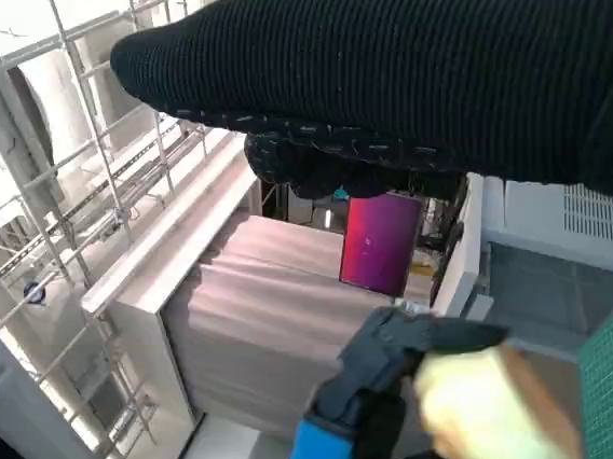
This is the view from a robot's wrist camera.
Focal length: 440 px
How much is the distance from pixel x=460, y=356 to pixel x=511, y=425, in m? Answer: About 0.03 metres.
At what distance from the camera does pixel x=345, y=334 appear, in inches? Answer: I'd estimate 74 inches.
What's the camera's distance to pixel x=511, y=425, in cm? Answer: It's 15 centimetres away.
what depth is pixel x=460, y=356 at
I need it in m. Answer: Around 0.17 metres.
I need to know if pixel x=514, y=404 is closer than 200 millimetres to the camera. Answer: Yes.
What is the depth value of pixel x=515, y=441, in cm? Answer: I'd say 15 centimetres.
